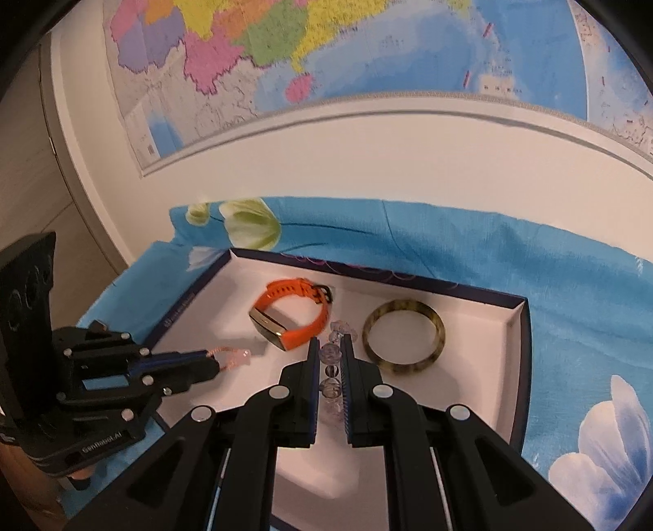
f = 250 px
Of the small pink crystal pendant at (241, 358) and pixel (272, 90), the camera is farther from pixel (272, 90).
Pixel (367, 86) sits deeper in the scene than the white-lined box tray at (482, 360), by 2.6 centimetres.
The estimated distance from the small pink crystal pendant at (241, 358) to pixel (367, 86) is 25.1 centimetres.
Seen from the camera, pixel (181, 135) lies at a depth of 31.2 centimetres.
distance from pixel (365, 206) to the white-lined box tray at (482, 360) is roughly 18.6 centimetres
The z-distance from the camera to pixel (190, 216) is 41.7 centimetres.
